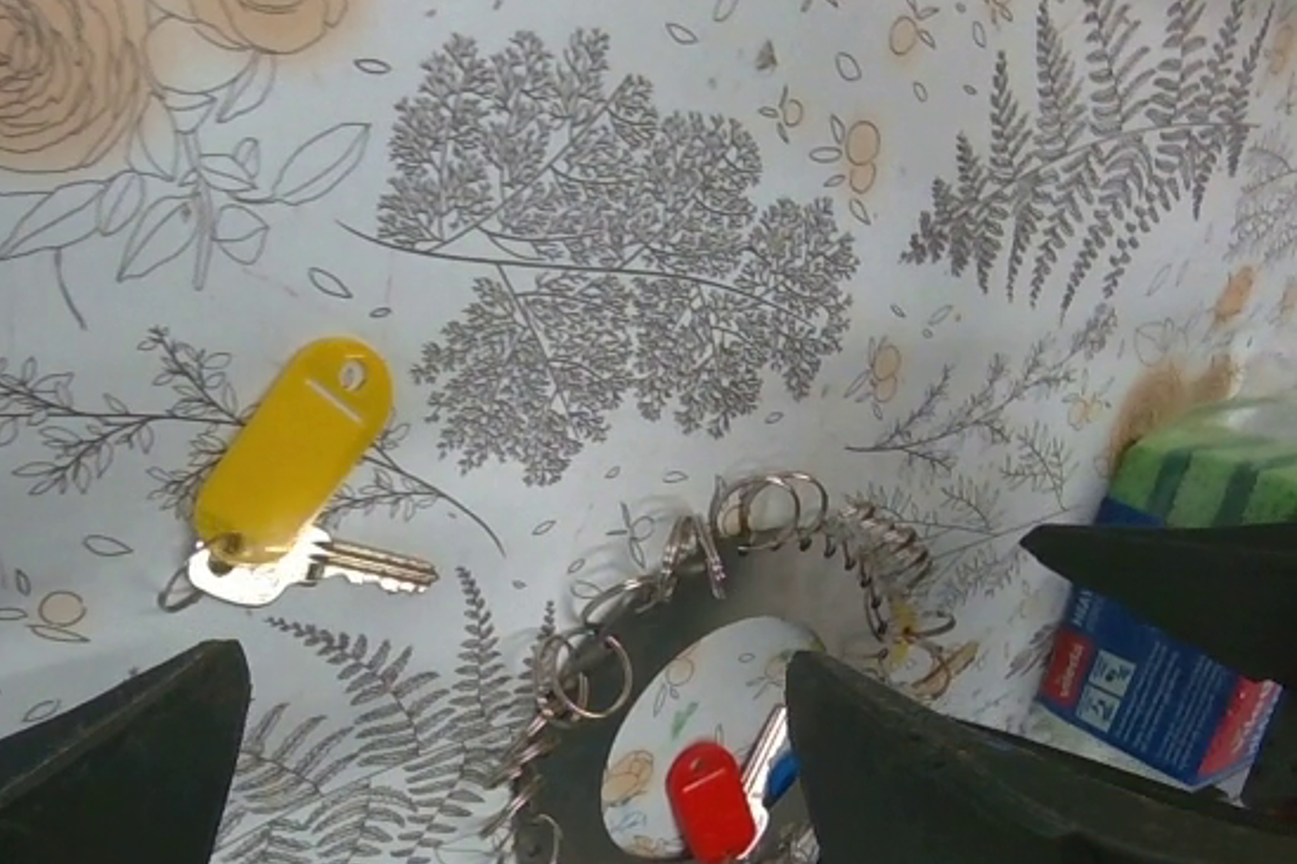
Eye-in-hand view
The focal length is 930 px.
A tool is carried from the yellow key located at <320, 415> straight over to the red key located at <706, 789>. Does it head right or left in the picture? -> right
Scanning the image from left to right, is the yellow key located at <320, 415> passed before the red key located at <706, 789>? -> yes
